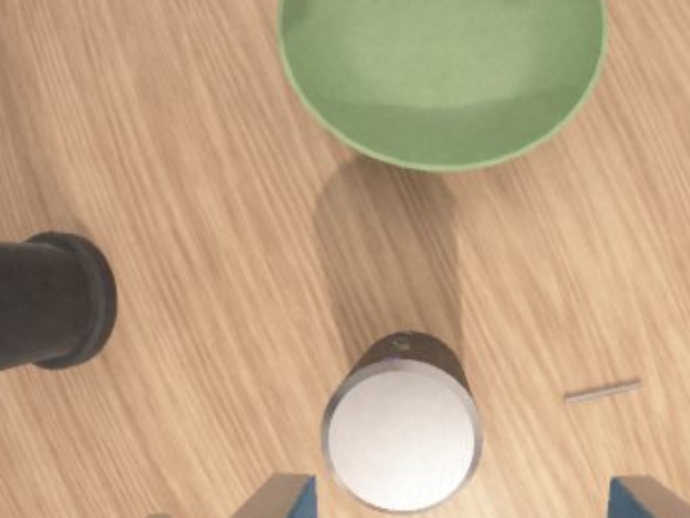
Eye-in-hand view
the bowl at (442, 25) depth from viewpoint: 346mm.
the surface at (239, 234) depth: 364mm.
the can at (404, 427) depth (from camera): 227mm.
the surface at (0, 129) z-depth: 393mm.
the surface at (134, 442) depth estimate: 372mm.
the can at (404, 427) ↔ the surface at (134, 442) distance: 226mm.
